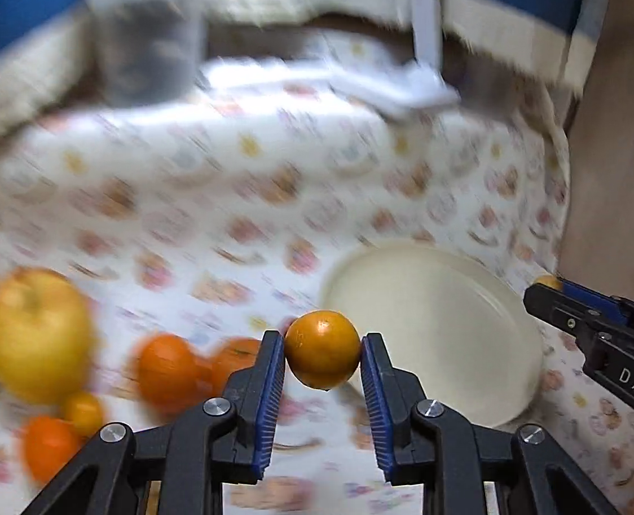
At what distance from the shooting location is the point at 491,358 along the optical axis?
25.5 centimetres

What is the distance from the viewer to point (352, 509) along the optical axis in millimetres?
164

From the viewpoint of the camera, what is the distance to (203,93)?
24.0 cm

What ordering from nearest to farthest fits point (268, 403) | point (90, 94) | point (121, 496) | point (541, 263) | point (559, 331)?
point (121, 496) < point (268, 403) < point (90, 94) < point (559, 331) < point (541, 263)

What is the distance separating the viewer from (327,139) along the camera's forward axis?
26.2cm

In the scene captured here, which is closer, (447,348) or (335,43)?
(447,348)

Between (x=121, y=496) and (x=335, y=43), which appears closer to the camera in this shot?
(x=121, y=496)

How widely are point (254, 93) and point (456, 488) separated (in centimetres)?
27.6

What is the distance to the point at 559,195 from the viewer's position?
1.196ft

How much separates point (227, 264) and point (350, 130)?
0.504 feet

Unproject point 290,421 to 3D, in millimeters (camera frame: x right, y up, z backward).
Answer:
(-17, -106, -206)

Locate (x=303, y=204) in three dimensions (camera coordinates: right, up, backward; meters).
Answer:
(-0.012, 0.045, -0.291)

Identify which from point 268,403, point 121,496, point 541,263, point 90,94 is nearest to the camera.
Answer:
point 121,496

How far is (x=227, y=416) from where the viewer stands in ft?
0.242

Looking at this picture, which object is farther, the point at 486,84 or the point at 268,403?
the point at 486,84

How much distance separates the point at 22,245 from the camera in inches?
8.49

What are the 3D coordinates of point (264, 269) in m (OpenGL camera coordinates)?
(-0.047, -0.011, -0.305)

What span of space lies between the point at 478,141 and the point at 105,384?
399mm

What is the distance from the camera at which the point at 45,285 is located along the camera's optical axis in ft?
0.556

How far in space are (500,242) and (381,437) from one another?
0.354 meters

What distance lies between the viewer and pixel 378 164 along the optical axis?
0.292 m

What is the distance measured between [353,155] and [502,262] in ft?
0.762

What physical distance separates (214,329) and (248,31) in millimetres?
283
